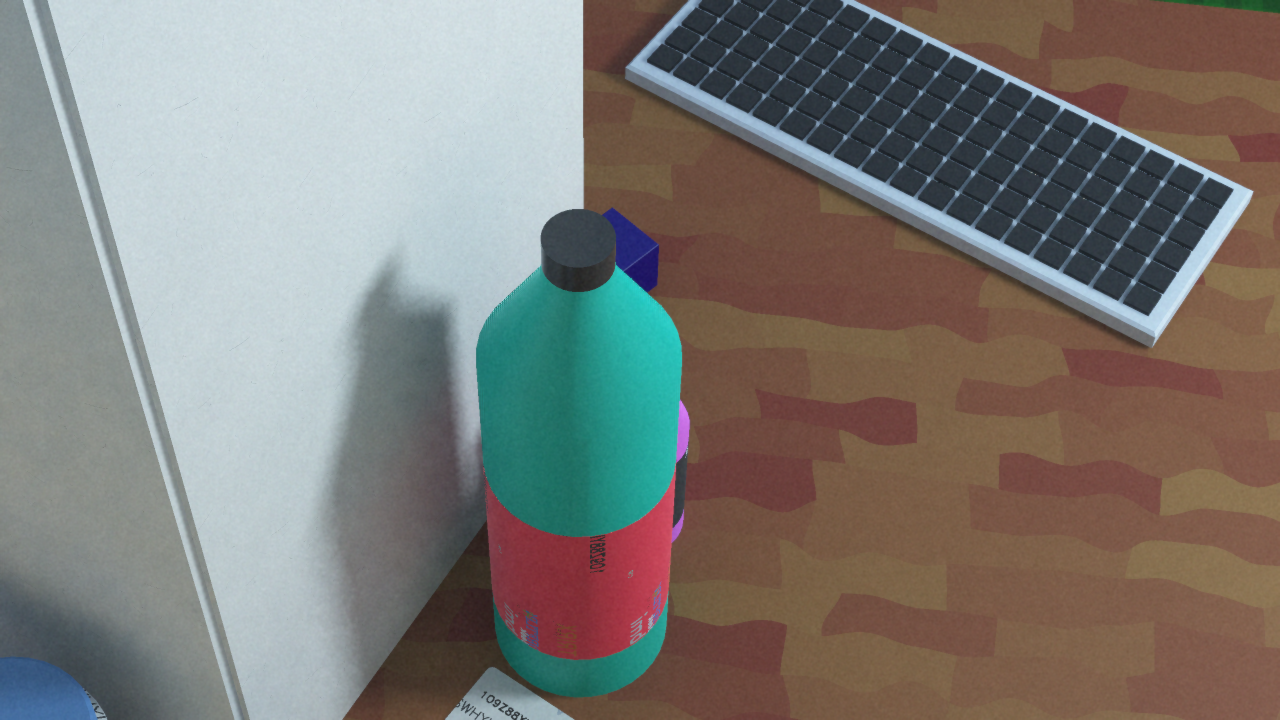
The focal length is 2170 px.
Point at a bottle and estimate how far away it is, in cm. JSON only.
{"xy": [579, 464], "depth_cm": 91.5}
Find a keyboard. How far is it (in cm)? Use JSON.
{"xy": [953, 150], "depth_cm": 128.7}
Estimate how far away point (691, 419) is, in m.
1.19
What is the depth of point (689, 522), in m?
1.15
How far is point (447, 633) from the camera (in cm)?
110.8
